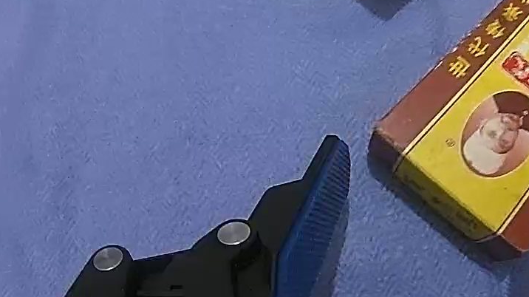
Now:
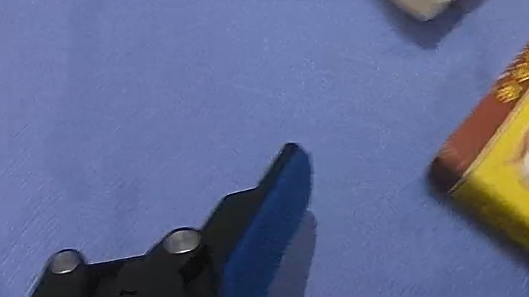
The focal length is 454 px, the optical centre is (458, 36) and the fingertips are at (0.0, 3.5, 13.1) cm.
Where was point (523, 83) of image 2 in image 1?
[477, 59]
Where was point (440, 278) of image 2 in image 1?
[373, 263]
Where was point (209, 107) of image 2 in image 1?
[155, 79]
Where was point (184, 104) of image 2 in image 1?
[132, 76]
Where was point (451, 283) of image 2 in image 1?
[384, 269]
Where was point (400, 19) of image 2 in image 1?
out of view
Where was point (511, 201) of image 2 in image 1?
[451, 186]
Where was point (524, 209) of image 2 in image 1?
[465, 195]
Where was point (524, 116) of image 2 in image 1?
[473, 94]
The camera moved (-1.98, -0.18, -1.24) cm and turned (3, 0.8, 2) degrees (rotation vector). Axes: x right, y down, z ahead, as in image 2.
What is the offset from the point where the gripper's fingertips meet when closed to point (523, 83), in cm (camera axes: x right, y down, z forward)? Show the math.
Same point in image 1: (477, 59)
Lens distortion: small
Without the rotation = (477, 59) rotated by (-3, -0.8, -2) degrees = (472, 82)
Shift in x = 472 - 523 = -51 px
Pixels from centre = 472 - 458 = 14 px
Depth = (focal length * move right - pixels from centre * move ahead) / shift = (454 * (-1.98) - 14 * (-1.24)) / (-51) = (-898.92 - (-17.36)) / (-51) = -881.56 / (-51) = 17.3 cm
Right of the camera = (x - centre x) * depth / focal length = (523 - 458) * 17.3 / 454 = 2.5 cm
Down from the camera = (y - centre y) * depth / focal length = (83 - 36) * 17.3 / 454 = 1.8 cm
From the fingertips = (right, down, depth) - fingertips = (2.5, 1.8, 17.3) - (0.0, 3.5, 13.1) = (2.5, -1.7, 4.2) cm
Is that point where the fingertips would close? no
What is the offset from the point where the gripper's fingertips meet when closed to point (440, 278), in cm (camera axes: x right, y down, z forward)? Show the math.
Same point in image 1: (373, 263)
Lens distortion: too large to triangulate
Estimated depth: about 14.0 cm
Right of the camera: about -0.6 cm
Down from the camera: about 8.3 cm
From the fingertips = (right, down, depth) - fingertips = (-0.6, 8.3, 14.0) - (0.0, 3.5, 13.1) = (-0.6, 4.8, 0.9) cm
Is that point where the fingertips would close? no
